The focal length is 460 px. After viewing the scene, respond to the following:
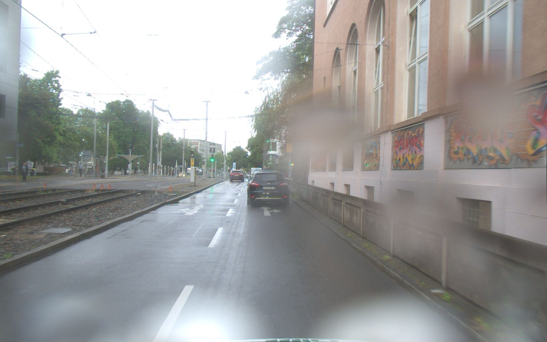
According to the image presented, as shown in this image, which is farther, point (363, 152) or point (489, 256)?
point (363, 152)

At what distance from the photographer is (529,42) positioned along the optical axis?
7.54m

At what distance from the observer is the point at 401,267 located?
675 centimetres

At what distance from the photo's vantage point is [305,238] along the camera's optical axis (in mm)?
10190

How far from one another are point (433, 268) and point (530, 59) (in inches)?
154

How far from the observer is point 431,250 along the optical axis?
618cm

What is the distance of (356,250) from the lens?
8.70 m

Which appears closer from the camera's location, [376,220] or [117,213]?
[376,220]

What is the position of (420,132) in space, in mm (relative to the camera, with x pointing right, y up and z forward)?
(3892, 930, 12601)

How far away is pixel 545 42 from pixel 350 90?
16.3 m

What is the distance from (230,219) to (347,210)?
3865 millimetres

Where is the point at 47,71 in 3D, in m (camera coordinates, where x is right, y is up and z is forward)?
(-30.72, 12.28, 61.22)

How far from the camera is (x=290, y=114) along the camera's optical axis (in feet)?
143

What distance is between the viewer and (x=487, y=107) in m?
8.96

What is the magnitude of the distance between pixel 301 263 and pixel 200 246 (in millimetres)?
2519

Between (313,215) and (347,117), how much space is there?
30.7ft

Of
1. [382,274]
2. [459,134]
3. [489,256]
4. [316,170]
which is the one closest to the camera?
[489,256]

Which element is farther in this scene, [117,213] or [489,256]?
[117,213]

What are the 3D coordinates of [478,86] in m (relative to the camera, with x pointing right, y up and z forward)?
(4.41, 1.71, 10.11)

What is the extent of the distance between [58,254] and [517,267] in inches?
300

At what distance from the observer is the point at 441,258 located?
587 centimetres

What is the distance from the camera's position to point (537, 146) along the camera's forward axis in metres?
7.14

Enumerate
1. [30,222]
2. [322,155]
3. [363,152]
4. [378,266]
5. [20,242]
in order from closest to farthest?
[378,266] < [20,242] < [30,222] < [363,152] < [322,155]
